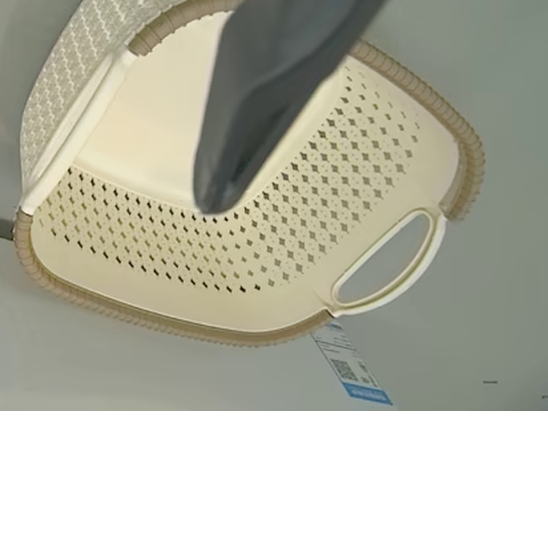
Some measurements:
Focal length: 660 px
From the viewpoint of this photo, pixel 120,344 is 47.3 cm away.
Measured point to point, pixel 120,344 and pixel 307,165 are 19.0 cm apart.
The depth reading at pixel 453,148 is 40.7 cm.
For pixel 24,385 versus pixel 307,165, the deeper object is pixel 307,165.
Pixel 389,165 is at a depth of 44.6 cm.
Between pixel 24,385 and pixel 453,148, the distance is 29.1 cm.
